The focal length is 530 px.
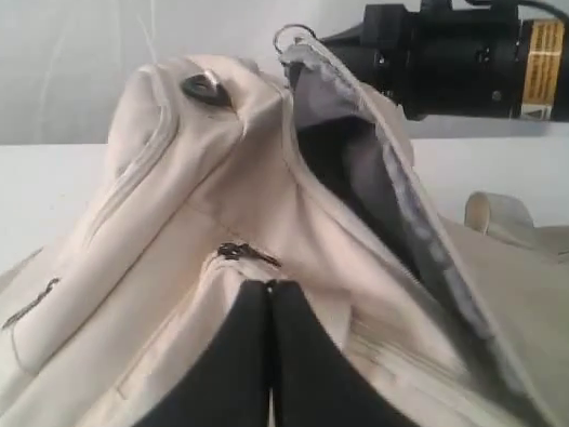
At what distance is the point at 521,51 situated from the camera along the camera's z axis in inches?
11.20

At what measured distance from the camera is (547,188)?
71.3 cm

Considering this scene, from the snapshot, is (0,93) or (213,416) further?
(0,93)

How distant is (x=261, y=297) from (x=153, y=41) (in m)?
0.618

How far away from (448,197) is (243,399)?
62.7 centimetres

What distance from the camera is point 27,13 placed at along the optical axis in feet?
1.961

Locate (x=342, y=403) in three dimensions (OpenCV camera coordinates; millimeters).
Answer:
(8, 25, 73)

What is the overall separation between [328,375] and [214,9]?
0.639 metres

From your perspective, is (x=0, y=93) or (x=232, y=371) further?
(x=0, y=93)

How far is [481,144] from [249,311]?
2.562ft

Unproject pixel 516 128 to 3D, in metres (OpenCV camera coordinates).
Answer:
(0.383, -0.142, 0.897)

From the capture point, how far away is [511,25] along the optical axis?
28.8cm

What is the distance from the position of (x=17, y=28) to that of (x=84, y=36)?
0.074 metres

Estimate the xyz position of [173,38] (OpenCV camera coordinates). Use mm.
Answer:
(-141, -222, 659)

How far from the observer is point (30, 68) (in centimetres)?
64.0

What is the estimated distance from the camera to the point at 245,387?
77 millimetres

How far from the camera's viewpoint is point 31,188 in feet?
1.887

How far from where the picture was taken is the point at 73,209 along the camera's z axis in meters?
0.556

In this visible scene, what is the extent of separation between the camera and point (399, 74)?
1.006 feet

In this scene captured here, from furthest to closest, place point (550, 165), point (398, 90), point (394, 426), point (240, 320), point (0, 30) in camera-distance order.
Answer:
1. point (550, 165)
2. point (0, 30)
3. point (398, 90)
4. point (240, 320)
5. point (394, 426)

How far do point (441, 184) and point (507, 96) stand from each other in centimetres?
40.5

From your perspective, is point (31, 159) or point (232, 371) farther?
point (31, 159)

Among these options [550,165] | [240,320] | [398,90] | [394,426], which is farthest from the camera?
[550,165]
